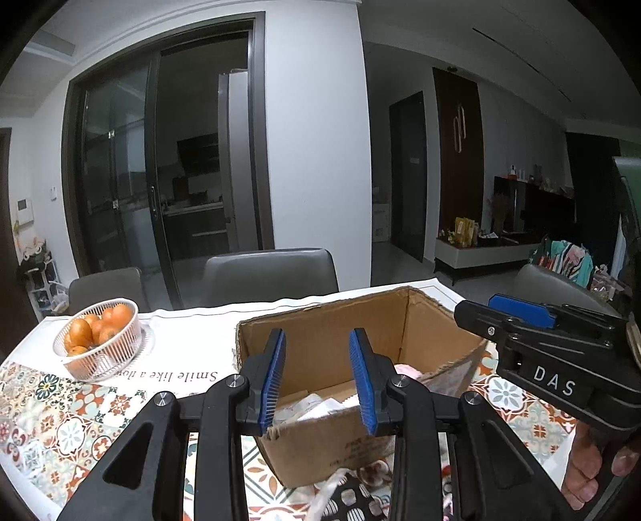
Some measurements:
Which is further off, pixel (x=432, y=198) or pixel (x=133, y=295)?
=> pixel (x=432, y=198)
How far does pixel (x=164, y=107) lie from the point of view of this shot? Roughly is fine.
=> 2.4 m
Say how far pixel (x=432, y=198) is from pixel (x=271, y=130). Roughly is fine.
=> 1.9 m
Find the distance between pixel (x=426, y=236) and the camera. Roughly is fine.
=> 2.6 m
Which one's nearer, pixel (x=379, y=322) or pixel (x=271, y=130)?
=> pixel (x=379, y=322)
Distance of pixel (x=188, y=288) from the lens? Roughly is fine.
=> 2.4 m
Report the point-to-point distance between pixel (x=379, y=322) and pixel (x=133, y=295). Roughly is fine.
=> 0.7 m
Please estimate how far pixel (x=164, y=107) lies from pixel (x=188, y=288). Roughly is fine.
=> 2.6 m
